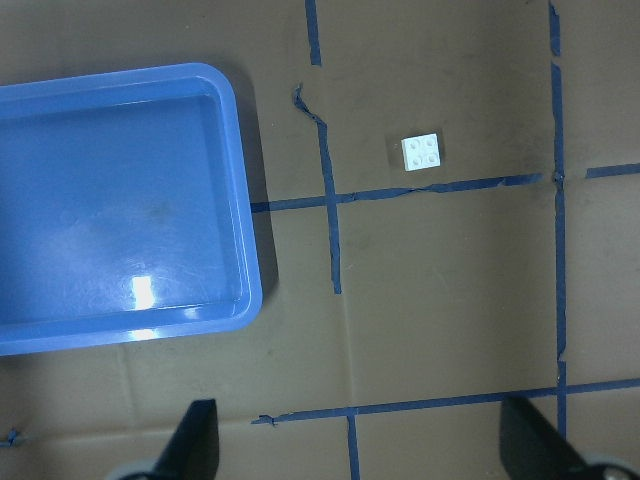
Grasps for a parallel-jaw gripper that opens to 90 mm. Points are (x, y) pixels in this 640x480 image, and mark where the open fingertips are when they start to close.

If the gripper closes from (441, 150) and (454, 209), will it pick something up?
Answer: No

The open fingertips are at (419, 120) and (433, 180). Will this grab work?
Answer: Yes

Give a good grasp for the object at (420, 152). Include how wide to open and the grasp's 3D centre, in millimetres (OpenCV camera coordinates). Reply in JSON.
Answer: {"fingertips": [[392, 157], [444, 147]], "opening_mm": 54, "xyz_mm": [95, -86, 472]}

